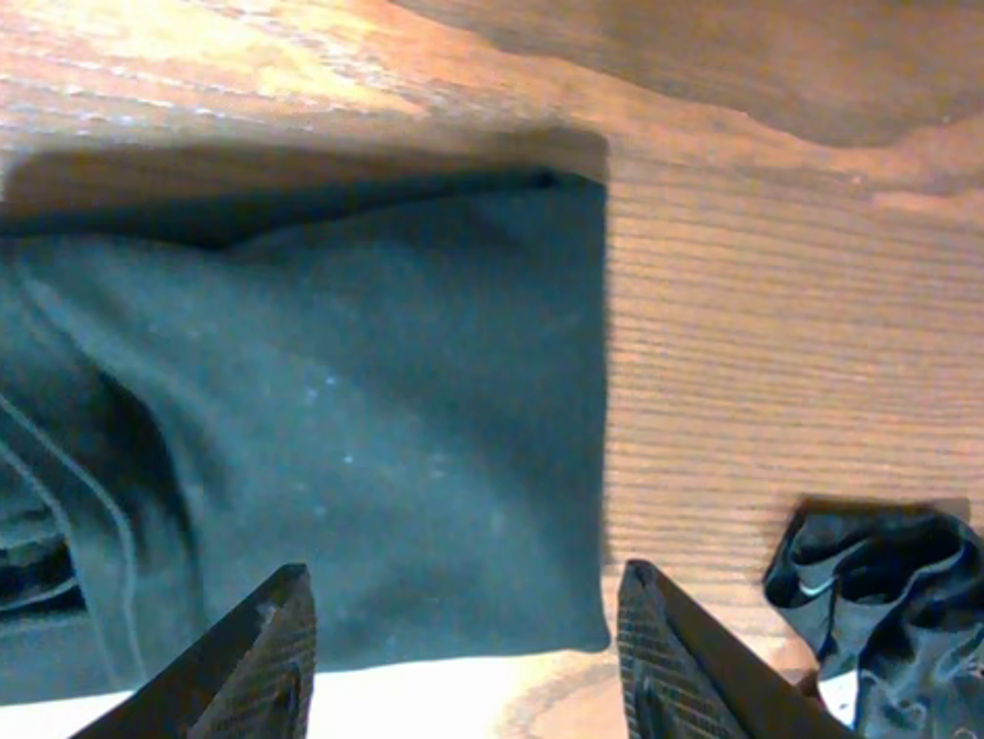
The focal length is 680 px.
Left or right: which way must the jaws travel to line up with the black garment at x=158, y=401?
left
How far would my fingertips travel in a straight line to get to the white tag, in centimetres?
23.5
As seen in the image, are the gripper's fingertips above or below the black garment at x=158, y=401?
below
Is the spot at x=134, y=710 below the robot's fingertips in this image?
yes
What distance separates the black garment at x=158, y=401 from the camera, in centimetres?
18.7
